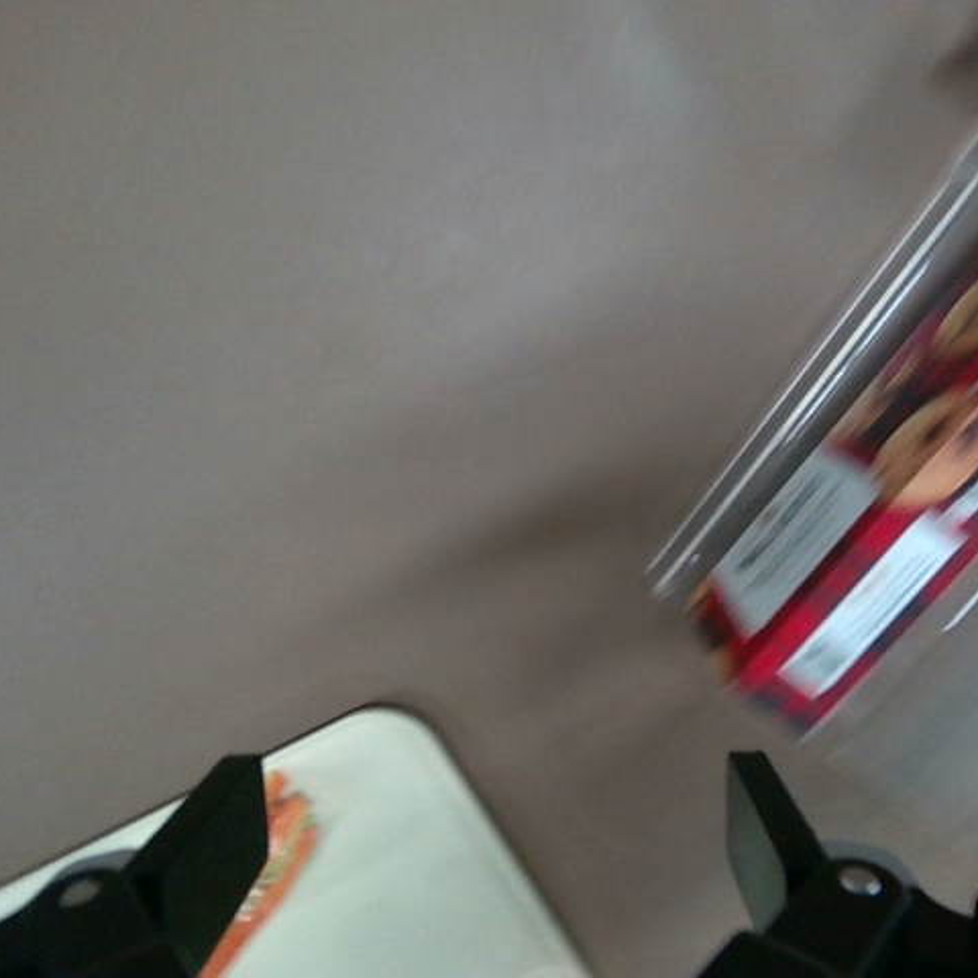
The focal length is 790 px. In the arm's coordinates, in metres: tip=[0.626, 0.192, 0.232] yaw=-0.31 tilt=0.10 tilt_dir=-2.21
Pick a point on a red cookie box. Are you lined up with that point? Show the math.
Red cookie box: pixel (907, 518)
Spot straight below the gripper: (551, 490)
Offset right in the picture ≈ 0.129 m
Offset up in the picture ≈ 0.014 m, ignoring height (the point only appears below the landing spot because of the viewpoint)
Picture right, in the arm's axes = (cos(yaw), sin(yaw)) = (cos(-0.31), sin(-0.31)) = (0.952, -0.305)
Picture up, in the arm's axes = (-sin(yaw), cos(yaw)) = (0.305, 0.952)
Move = offset right × picture right + offset up × picture up = 0.129 × (0.952, -0.305) + 0.014 × (0.305, 0.952) = (0.127, -0.026) m
Goal = tip + move = (0.626, 0.192) + (0.127, -0.026) = (0.753, 0.166) m
Length of the move = √(0.127² + (-0.026)²) = 0.130 m
Lined up (within 0.02 m)? 0.130 ≥ 0.02, so no
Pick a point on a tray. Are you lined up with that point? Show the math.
Tray: pixel (379, 856)
Spot straight below the gripper: (551, 490)
Offset right in the picture ≈ -0.099 m
Offset up in the picture ≈ -0.206 m
Picture right, in the arm's axes = (cos(yaw), sin(yaw)) = (cos(-0.31), sin(-0.31)) = (0.952, -0.305)
Picture up, in the arm's axes = (-sin(yaw), cos(yaw)) = (0.305, 0.952)
Move = offset right × picture right + offset up × picture up = -0.099 × (0.952, -0.305) + (-0.206) × (0.305, 0.952) = (-0.157, -0.166) m
Goal = tip + move = (0.626, 0.192) + (-0.157, -0.166) = (0.469, 0.026) m
Length of the move = √((-0.157)² + (-0.166)²) = 0.228 m
Lined up (within 0.02 m)? 0.228 ≥ 0.02, so no
